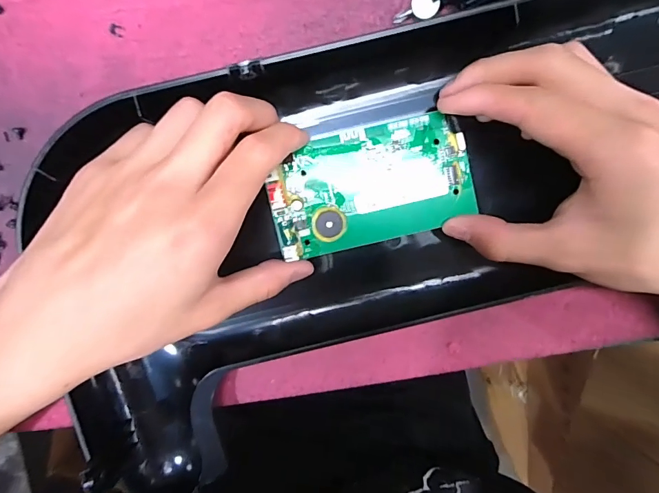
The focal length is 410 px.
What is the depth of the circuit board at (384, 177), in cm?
21.4
